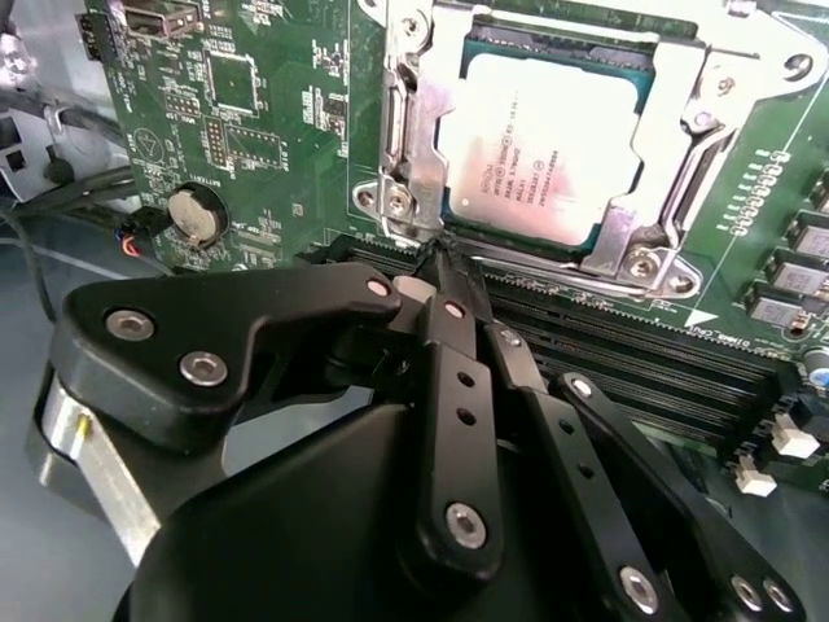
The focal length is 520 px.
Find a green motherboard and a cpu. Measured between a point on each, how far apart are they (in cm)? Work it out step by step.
Green motherboard: at (261, 117), depth: about 15.8 cm
Cpu: at (551, 144), depth: about 12.4 cm
Difference in the image plane: about 8.3 cm
Depth difference = 15.8 - 12.4 = 3.4 cm
Distance = sqrt(difference in the image plane^2 + depth difference^2) = sqrt(8.3^2 + 3.4^2) = 9.0 cm
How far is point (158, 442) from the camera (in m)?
0.07
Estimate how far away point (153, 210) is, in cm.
19.7
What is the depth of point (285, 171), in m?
0.17
